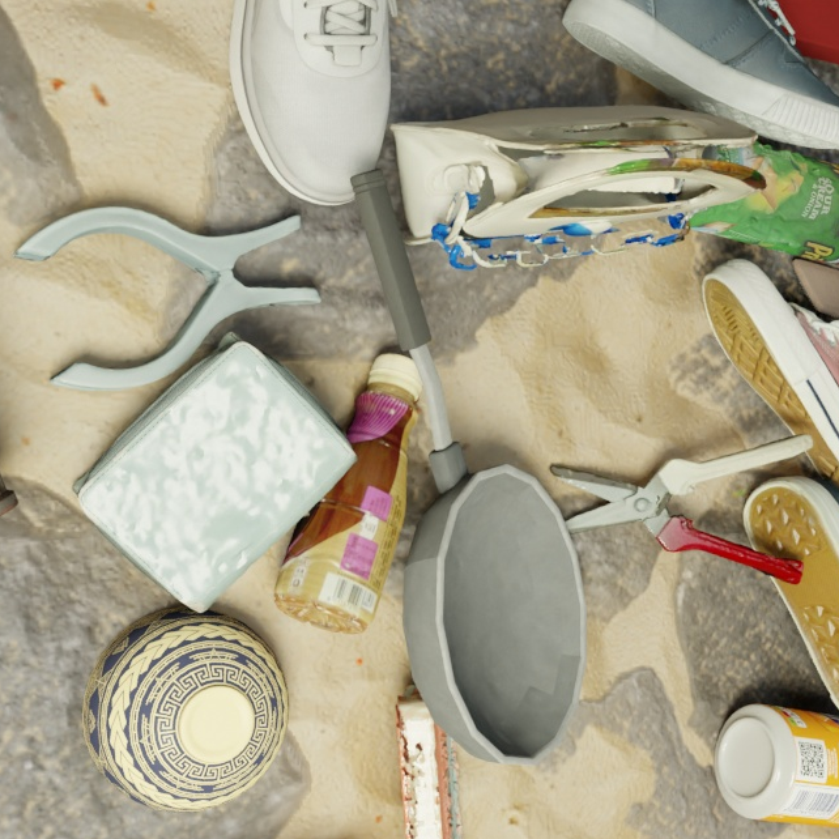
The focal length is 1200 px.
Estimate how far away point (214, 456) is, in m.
0.63
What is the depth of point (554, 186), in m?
0.65
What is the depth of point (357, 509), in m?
0.67
